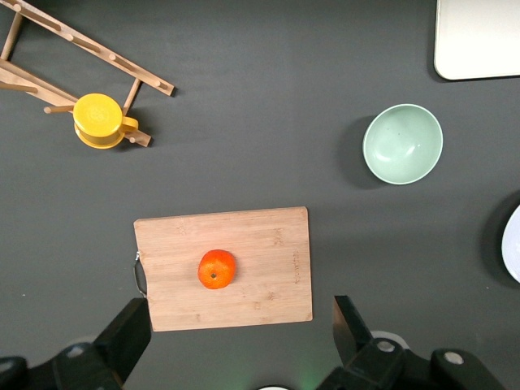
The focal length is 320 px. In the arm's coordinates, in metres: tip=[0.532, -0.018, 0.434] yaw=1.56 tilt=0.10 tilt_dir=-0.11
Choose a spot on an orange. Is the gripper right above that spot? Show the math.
Orange: at (217, 269)
Going straight down, the gripper lands at: (259, 188)
Error right in the picture ≈ -0.076 m
Error up in the picture ≈ -0.134 m
Picture right, in the arm's axes = (cos(yaw), sin(yaw)) = (cos(1.56), sin(1.56)) = (0.011, 1.000)
Picture up, in the arm's axes = (-sin(yaw), cos(yaw)) = (-1.000, 0.011)
Move = error right * picture right + error up * picture up = -0.076 * (0.011, 1.000) + (-0.134) * (-1.000, 0.011) = (0.133, -0.077) m
Goal = tip + move = (0.532, -0.018) + (0.133, -0.077) = (0.665, -0.095) m
Length of the move = sqrt(0.133^2 + (-0.077)^2) = 0.154 m
Lined up (within 0.02 m)? 0.154 >= 0.02, so no
